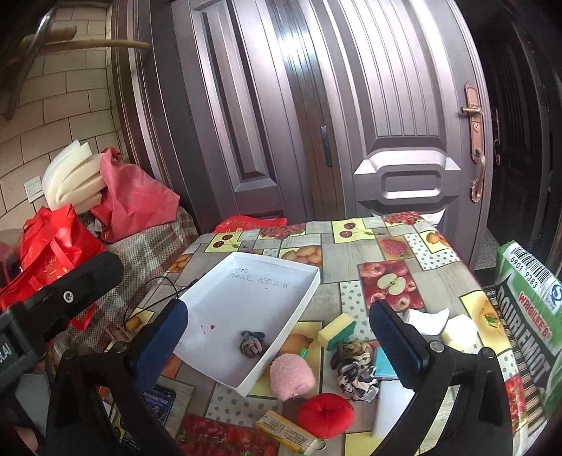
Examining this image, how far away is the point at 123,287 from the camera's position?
0.544 meters

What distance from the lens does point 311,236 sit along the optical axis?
65.1 cm

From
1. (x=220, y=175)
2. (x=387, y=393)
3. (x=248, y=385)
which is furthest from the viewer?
(x=220, y=175)

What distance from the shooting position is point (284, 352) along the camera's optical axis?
336 mm

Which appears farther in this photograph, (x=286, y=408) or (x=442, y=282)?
(x=442, y=282)

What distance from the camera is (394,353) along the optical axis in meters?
0.074

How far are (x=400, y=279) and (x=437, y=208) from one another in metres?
0.629

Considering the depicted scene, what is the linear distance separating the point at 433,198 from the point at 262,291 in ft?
2.744

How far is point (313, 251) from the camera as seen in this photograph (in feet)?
1.929

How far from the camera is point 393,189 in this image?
2.676 ft

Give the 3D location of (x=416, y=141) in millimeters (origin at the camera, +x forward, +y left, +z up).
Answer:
(688, -559, 391)

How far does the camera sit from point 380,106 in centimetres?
66.4

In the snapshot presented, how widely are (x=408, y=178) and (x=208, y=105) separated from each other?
932mm

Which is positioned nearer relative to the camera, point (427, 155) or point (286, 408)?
point (286, 408)

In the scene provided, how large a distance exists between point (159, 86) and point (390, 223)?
102.6cm

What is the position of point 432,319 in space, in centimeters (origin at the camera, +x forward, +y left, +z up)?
(27.2, -25.3, -13.5)

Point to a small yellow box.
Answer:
[286, 435]

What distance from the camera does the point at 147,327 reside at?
0.078 m

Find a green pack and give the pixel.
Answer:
(527, 315)
